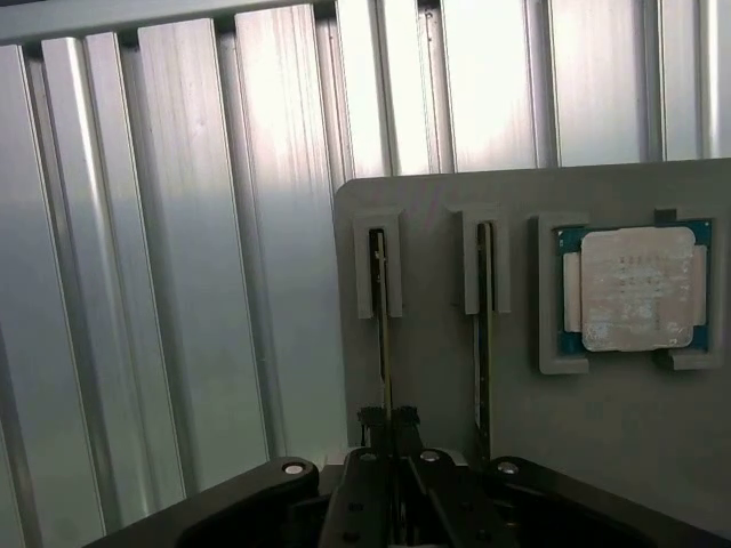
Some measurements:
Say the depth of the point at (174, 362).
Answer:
The estimated depth of the point at (174, 362) from the camera is 19.0 cm.
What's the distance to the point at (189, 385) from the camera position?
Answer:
From the viewpoint of this photo, the point at (189, 385) is 19.0 cm away.
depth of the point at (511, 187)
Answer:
The distance between the lens and the point at (511, 187) is 16.7 cm.
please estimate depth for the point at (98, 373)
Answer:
The camera's distance to the point at (98, 373) comes out to 19.2 cm.
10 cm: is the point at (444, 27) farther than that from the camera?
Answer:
Yep
